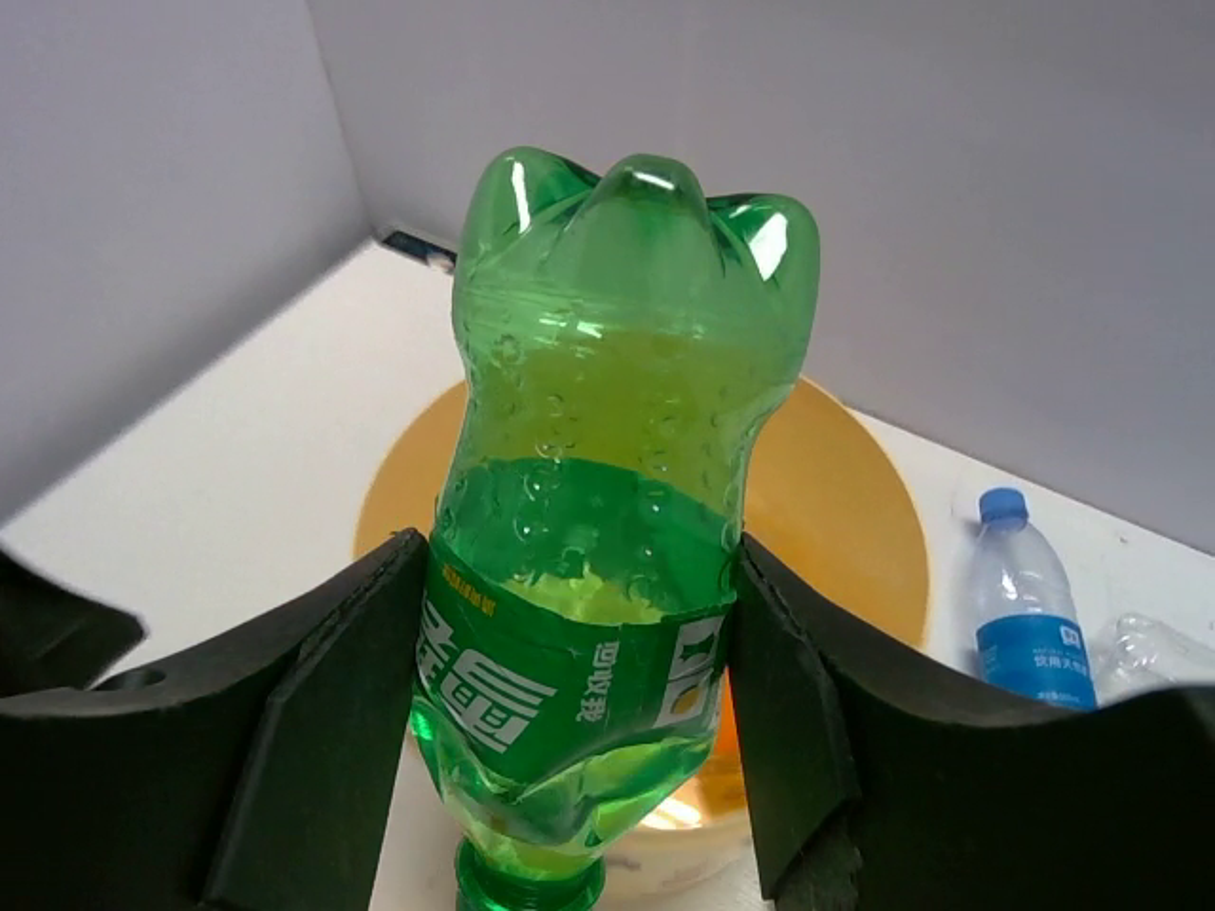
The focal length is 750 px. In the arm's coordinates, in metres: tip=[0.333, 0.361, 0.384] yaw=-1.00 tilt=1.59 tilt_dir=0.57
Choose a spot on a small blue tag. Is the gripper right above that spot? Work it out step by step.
Small blue tag: at (1031, 653)
Where the gripper would land: (576, 549)
Offset right in the picture: about 0.273 m
Offset up in the picture: about 0.127 m, after correcting for the viewing angle (in raw pixels, the point is below the landing spot)
Picture right, in the arm's axes = (cos(yaw), sin(yaw)) = (cos(-1.00), sin(-1.00)) = (0.540, -0.841)
Picture up, in the arm's axes = (-sin(yaw), cos(yaw)) = (0.841, 0.540)
Move = offset right * picture right + offset up * picture up = 0.273 * (0.540, -0.841) + 0.127 * (0.841, 0.540) = (0.254, -0.161) m
New position = tip + move = (0.333, 0.361) + (0.254, -0.161) = (0.587, 0.200) m
Distance to move = sqrt(0.254^2 + (-0.161)^2) = 0.301 m
Lined up (within 0.02 m)? 0.301 >= 0.02, so no
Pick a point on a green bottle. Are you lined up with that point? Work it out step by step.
Green bottle: at (635, 312)
Where the gripper would land: (576, 549)
Offset right in the picture: about 0.010 m
Offset up in the picture: about 0.004 m
Picture right, in the arm's axes = (cos(yaw), sin(yaw)) = (cos(-1.00), sin(-1.00)) = (0.540, -0.841)
Picture up, in the arm's axes = (-sin(yaw), cos(yaw)) = (0.841, 0.540)
Move = offset right * picture right + offset up * picture up = 0.010 * (0.540, -0.841) + 0.004 * (0.841, 0.540) = (0.009, -0.006) m
New position = tip + move = (0.333, 0.361) + (0.009, -0.006) = (0.342, 0.355) m
Distance to move = sqrt(0.009^2 + (-0.006)^2) = 0.011 m
Lined up (within 0.02 m)? 0.011 < 0.02, so yes
